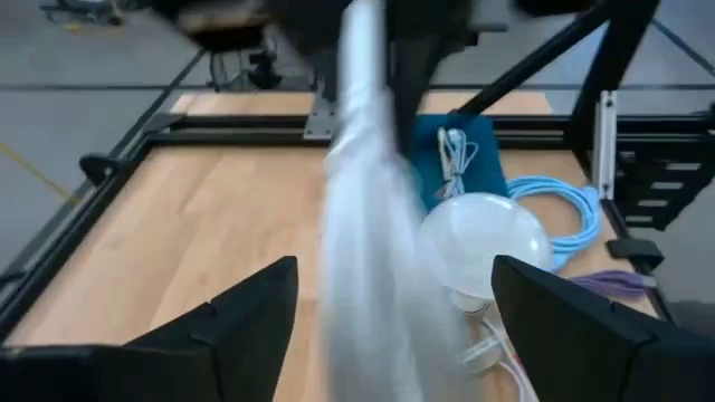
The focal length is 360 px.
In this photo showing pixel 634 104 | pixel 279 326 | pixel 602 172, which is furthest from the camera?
pixel 634 104

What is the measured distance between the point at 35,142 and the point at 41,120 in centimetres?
29.8

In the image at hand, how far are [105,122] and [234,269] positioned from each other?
8.494 feet

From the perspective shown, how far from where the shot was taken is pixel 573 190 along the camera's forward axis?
0.50 meters

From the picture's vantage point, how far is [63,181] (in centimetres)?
200.0

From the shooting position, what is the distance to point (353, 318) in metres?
0.09

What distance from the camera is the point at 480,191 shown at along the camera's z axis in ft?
1.67

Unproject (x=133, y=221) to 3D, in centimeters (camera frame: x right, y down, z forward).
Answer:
(-33.0, 2.4, 52.2)

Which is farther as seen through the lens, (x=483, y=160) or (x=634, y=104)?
(x=634, y=104)

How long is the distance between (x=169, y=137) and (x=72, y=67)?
3295 millimetres

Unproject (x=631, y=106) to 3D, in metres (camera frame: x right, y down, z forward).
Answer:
(1.659, -0.601, 2.186)

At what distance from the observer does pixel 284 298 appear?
92mm

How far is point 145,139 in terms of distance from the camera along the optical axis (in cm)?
63.7

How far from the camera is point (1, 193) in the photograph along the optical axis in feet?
6.18

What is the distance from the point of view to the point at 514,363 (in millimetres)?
359

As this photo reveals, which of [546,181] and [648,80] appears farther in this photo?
[648,80]

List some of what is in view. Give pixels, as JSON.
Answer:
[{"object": "cable", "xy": [454, 162]}]

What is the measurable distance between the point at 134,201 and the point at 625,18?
0.72 m
